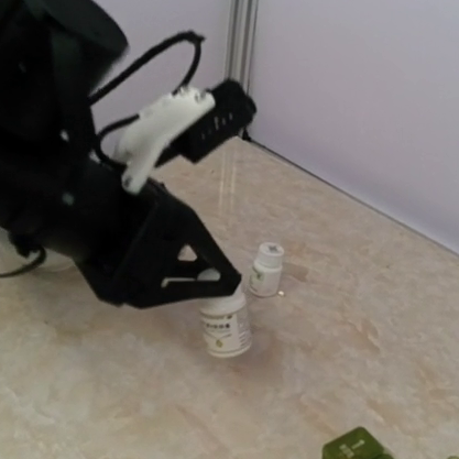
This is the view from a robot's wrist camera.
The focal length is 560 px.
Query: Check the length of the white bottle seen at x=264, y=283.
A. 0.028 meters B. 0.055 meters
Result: B. 0.055 meters
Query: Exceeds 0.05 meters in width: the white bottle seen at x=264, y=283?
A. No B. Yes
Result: A. No
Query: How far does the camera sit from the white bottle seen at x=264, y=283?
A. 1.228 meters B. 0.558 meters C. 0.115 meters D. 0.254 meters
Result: B. 0.558 meters
